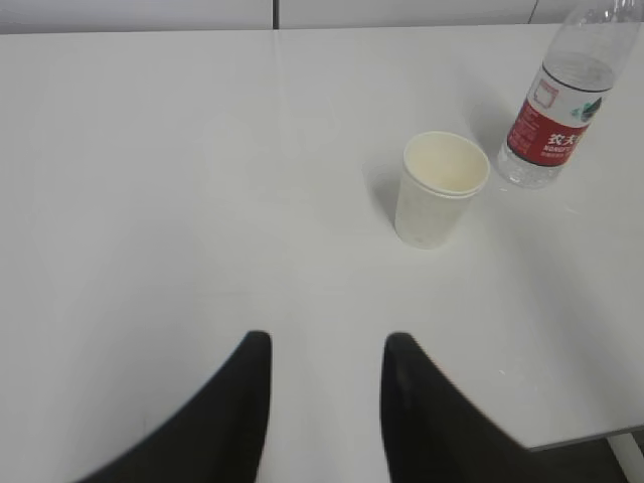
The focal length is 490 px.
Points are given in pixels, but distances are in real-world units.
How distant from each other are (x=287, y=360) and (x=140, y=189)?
22.4 cm

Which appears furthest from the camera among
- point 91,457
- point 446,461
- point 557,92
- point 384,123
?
point 384,123

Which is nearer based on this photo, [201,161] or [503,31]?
[201,161]

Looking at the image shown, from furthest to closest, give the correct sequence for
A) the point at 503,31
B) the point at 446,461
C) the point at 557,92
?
the point at 503,31
the point at 557,92
the point at 446,461

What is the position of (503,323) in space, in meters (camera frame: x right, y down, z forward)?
(0.147, 0.079, 0.407)

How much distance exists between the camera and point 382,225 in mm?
465

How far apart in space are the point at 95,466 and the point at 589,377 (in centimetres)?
35.6

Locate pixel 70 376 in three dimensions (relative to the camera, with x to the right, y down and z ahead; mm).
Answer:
(-181, 107, 356)

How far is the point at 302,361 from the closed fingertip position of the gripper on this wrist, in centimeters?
26.5

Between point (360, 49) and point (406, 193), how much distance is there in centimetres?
33.1

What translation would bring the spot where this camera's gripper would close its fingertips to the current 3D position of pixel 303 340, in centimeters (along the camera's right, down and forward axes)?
(-1.9, 5.7, 26.6)

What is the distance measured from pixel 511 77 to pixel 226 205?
40.8 cm

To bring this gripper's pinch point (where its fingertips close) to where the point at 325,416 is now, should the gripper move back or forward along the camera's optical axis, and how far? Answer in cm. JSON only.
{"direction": "forward", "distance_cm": 23.1}

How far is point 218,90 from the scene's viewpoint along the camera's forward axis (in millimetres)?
580

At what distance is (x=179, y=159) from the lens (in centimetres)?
50.3

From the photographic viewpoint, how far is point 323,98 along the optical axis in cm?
58.5

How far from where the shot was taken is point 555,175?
0.488m

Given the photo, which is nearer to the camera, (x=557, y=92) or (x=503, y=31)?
(x=557, y=92)

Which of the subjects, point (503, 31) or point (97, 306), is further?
point (503, 31)

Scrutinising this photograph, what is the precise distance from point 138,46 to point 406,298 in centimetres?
46.5

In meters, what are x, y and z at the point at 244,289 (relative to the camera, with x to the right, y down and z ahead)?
(-0.067, 0.052, 0.412)

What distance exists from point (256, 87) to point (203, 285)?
0.916 feet

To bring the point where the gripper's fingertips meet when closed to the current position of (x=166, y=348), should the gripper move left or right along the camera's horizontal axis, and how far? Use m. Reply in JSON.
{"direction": "left", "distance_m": 0.121}

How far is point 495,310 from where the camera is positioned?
0.414 m

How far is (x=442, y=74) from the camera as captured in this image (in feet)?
2.067

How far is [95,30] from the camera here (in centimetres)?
66.5

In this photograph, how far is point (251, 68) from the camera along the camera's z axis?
612mm
